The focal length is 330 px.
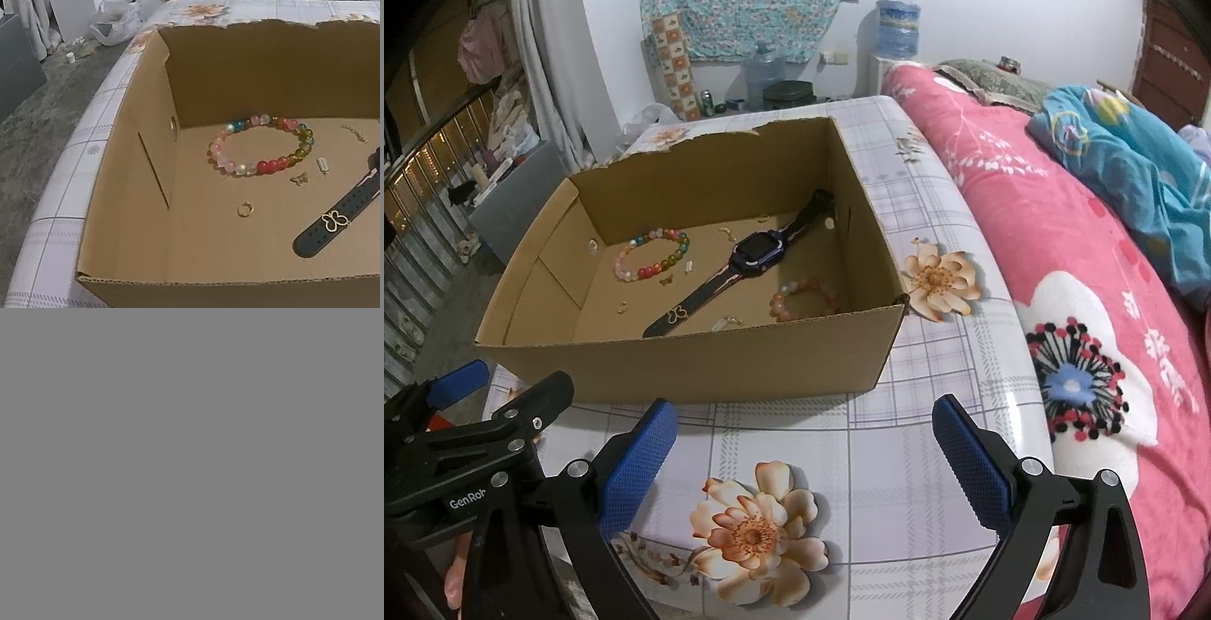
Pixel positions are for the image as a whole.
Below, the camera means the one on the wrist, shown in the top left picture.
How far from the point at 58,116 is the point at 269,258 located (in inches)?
49.66

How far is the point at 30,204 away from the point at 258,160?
3.087 ft

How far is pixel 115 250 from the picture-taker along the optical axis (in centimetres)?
15.6

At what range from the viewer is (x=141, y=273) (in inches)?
7.21

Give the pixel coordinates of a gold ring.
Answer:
(244, 209)

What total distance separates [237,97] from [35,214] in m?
0.230

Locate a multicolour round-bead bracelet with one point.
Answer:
(262, 144)

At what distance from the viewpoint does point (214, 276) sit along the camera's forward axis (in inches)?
8.84

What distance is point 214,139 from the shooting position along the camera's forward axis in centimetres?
31.4

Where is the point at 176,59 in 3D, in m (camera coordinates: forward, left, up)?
(0.286, 0.014, 0.084)

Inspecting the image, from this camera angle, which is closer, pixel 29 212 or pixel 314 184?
pixel 314 184

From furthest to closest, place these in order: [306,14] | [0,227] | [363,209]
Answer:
[0,227] → [306,14] → [363,209]

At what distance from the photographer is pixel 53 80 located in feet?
5.076

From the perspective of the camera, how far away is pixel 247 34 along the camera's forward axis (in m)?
0.263

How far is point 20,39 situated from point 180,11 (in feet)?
3.599

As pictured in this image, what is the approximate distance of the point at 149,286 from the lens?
116 mm

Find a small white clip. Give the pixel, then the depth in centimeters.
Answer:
(322, 165), 27.3 centimeters

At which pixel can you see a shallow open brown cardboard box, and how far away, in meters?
[273,301], 0.124 meters

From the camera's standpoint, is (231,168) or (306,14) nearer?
(231,168)

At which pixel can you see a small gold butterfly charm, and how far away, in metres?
(336, 221), 0.229 metres

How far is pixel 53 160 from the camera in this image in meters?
1.120

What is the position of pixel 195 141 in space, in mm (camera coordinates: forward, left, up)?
(325, -5, 12)

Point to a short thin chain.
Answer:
[354, 131]
